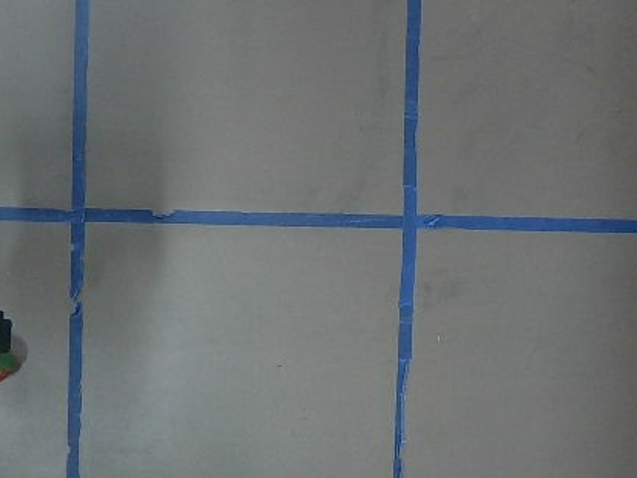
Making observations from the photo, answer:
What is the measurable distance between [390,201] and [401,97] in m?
0.076

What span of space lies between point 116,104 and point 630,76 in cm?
37.8

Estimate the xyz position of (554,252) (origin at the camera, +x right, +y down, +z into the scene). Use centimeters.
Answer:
(17.4, 1.0, 52.6)

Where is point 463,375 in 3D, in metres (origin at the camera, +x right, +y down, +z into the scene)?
(0.108, 0.101, 0.527)

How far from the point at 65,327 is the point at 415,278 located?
0.263 metres

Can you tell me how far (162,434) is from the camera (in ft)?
1.741

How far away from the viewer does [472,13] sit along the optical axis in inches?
20.75

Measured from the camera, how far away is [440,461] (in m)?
0.527

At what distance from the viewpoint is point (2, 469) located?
1.747ft

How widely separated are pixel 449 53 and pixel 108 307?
1.030 feet

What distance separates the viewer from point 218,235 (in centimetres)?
53.1

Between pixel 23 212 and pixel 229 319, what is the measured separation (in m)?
0.172

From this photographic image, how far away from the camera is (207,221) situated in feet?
1.742

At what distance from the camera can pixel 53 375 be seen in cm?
53.2

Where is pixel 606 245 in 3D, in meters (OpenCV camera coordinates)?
(0.213, 0.005, 0.525)

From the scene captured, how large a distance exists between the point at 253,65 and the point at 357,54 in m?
0.076

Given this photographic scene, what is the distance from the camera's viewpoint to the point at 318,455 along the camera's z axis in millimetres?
528

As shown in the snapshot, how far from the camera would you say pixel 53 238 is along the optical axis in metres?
0.533
